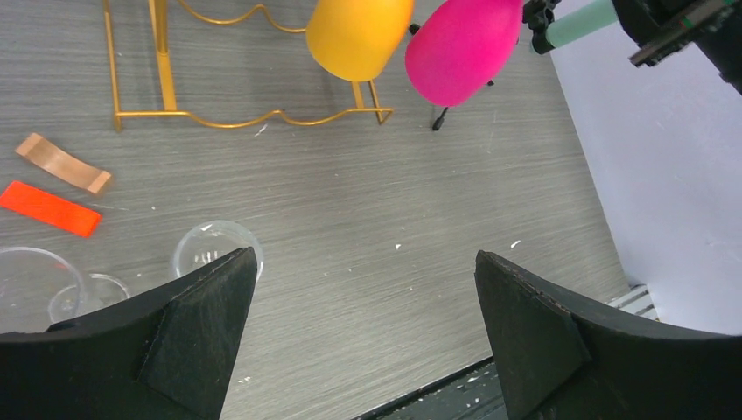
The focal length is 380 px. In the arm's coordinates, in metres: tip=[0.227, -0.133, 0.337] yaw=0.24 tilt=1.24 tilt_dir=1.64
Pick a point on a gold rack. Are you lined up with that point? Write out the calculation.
Gold rack: at (163, 59)
Where the gripper would land if it went straight down: (238, 310)
Offset right in the image ~ -0.117 m
Offset up in the image ~ 0.259 m
Image right, in the arm's axes = (cos(yaw), sin(yaw)) = (cos(0.24), sin(0.24)) = (0.971, 0.238)
Image up, in the arm's axes = (-sin(yaw), cos(yaw)) = (-0.238, 0.971)
Move = offset right * image right + offset up * image up = -0.117 * (0.971, 0.238) + 0.259 * (-0.238, 0.971) = (-0.175, 0.224) m
New position = tip + move = (0.227, -0.133) + (-0.175, 0.224) = (0.052, 0.091) m
Length of the move = sqrt((-0.175)**2 + 0.224**2) = 0.284 m
Lined up (within 0.02 m)? 0.284 >= 0.02, so no
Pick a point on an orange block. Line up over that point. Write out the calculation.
Orange block: at (24, 199)
Where the gripper would land if it went straight down: (238, 310)
Offset right in the image ~ -0.207 m
Offset up in the image ~ 0.094 m
Image right, in the arm's axes = (cos(yaw), sin(yaw)) = (cos(0.24), sin(0.24)) = (0.971, 0.238)
Image up, in the arm's axes = (-sin(yaw), cos(yaw)) = (-0.238, 0.971)
Move = offset right * image right + offset up * image up = -0.207 * (0.971, 0.238) + 0.094 * (-0.238, 0.971) = (-0.223, 0.042) m
New position = tip + move = (0.227, -0.133) + (-0.223, 0.042) = (0.004, -0.091) m
Length of the move = sqrt((-0.223)**2 + 0.042**2) = 0.227 m
Lined up before the move (within 0.02 m)? 0.227 >= 0.02, so no
